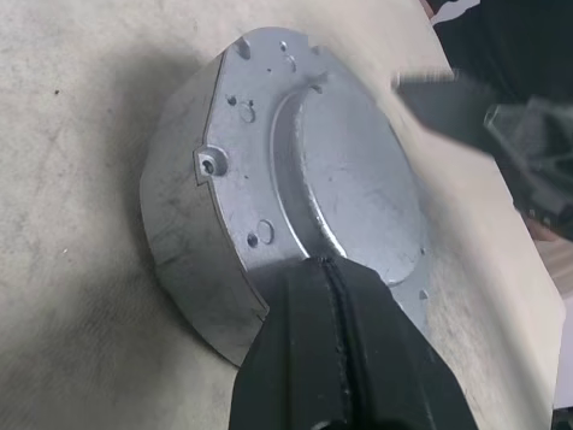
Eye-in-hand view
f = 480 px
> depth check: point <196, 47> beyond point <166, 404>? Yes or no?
yes
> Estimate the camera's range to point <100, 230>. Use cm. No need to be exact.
11cm from the camera.
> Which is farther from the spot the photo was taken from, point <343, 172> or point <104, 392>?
Point <343, 172> is deeper.
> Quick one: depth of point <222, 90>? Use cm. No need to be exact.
It's about 11cm away.
